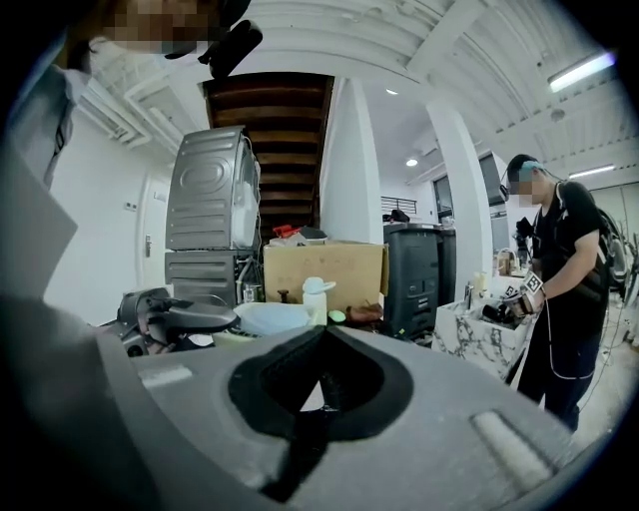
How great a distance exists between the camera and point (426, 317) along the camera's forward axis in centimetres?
110.3

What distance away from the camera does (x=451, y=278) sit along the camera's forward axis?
1201mm

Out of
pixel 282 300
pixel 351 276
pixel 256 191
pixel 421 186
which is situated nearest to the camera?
pixel 282 300

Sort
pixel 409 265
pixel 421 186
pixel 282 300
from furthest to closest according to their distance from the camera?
pixel 421 186 > pixel 409 265 > pixel 282 300

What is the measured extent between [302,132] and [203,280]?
1.859 metres

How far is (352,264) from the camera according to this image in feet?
2.120

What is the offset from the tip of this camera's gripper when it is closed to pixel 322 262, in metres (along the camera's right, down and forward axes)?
(0.012, -0.005, 0.513)

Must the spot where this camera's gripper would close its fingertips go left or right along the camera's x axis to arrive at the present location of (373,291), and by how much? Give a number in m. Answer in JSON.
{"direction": "right", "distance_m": 0.256}

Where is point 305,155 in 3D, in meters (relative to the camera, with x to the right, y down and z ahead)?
(-0.219, -1.261, 1.773)

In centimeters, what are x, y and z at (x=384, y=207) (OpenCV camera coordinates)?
(226.3, -159.2, 506.3)

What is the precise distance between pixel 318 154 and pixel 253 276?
1643 mm

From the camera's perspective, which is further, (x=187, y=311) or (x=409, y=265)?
(x=409, y=265)

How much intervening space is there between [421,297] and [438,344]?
1.484 ft

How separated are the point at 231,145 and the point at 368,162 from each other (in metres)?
0.937

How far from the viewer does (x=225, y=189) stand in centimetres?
80.0

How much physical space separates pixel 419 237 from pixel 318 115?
164.7cm

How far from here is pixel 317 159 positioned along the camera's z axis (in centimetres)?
178.3

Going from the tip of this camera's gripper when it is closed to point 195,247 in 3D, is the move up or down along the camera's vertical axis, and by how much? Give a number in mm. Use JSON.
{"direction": "up", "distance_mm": 80}

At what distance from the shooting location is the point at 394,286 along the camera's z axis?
107.3 cm

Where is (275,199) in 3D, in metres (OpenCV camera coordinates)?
(-0.703, -0.789, 2.150)

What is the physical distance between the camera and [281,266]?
0.596 m

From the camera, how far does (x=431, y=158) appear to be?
12.074 ft

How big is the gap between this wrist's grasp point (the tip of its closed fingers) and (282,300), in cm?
49.3

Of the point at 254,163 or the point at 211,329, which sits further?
the point at 254,163

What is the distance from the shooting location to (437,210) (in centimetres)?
478.7

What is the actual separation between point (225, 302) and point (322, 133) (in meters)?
1.943

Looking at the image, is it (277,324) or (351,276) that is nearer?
(277,324)
